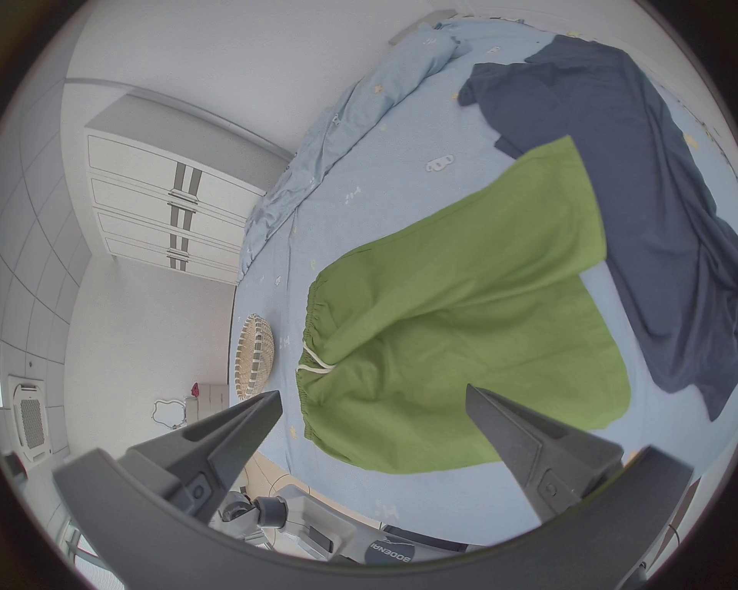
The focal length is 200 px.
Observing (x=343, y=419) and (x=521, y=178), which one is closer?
(x=521, y=178)

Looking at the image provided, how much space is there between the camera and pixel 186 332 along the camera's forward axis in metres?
1.98

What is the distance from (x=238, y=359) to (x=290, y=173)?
815mm

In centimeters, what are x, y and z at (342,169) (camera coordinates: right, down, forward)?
(-7.4, -37.2, 52.8)

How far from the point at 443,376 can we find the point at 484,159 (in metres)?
0.31

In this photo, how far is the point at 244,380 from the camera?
0.60 m

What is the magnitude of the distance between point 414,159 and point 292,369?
0.55 meters

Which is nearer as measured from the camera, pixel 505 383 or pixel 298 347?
pixel 505 383

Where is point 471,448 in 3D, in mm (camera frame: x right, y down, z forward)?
(103, 153, 154)

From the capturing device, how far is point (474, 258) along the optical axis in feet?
0.56

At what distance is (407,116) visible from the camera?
0.38 m

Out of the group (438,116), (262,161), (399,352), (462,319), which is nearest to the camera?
(462,319)

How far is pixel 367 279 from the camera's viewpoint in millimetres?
335

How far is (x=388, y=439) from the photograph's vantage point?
0.22 m

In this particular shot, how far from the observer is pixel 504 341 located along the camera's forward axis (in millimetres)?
182

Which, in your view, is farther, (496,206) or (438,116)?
(438,116)

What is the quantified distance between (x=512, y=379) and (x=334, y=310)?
300 mm

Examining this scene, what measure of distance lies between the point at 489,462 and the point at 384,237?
1.149 feet

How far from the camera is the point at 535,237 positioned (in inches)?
5.80

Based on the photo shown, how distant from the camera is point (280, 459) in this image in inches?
17.26

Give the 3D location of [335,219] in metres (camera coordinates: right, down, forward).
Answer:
(-0.080, -0.190, 0.481)

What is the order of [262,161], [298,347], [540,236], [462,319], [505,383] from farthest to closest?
[262,161]
[298,347]
[462,319]
[505,383]
[540,236]

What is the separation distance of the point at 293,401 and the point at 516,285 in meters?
0.52
